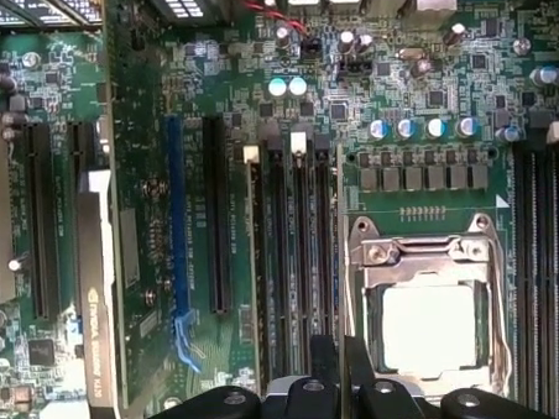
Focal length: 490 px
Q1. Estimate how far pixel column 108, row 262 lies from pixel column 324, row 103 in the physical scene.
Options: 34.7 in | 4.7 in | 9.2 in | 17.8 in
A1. 4.7 in

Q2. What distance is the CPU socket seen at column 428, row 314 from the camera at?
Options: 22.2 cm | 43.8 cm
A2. 22.2 cm

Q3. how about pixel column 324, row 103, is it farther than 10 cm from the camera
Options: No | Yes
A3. Yes

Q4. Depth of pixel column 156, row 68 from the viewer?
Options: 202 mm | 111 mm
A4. 202 mm

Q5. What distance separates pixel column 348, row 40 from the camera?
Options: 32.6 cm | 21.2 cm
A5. 21.2 cm

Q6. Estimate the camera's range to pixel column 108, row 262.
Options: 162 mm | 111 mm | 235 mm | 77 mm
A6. 162 mm

